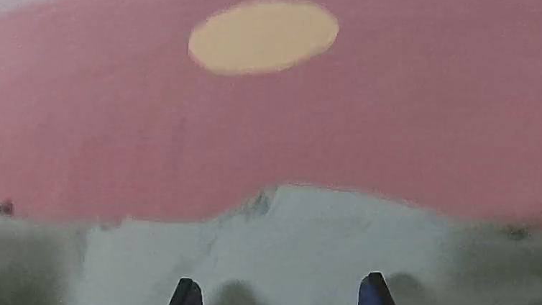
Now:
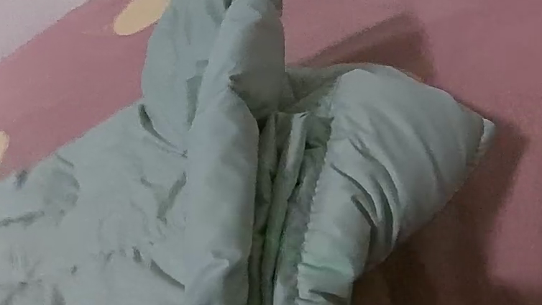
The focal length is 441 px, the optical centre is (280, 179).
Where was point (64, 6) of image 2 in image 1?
out of view
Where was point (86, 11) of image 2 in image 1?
out of view
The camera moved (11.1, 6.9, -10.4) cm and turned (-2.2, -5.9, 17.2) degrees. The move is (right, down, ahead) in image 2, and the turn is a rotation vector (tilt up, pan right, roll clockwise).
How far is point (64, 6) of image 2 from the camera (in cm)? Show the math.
Match in image 1: out of view, so can't triangulate
Depth ~ 56.4 cm
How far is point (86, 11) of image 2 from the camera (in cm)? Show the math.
Match in image 1: out of view, so can't triangulate
Depth ~ 50.7 cm
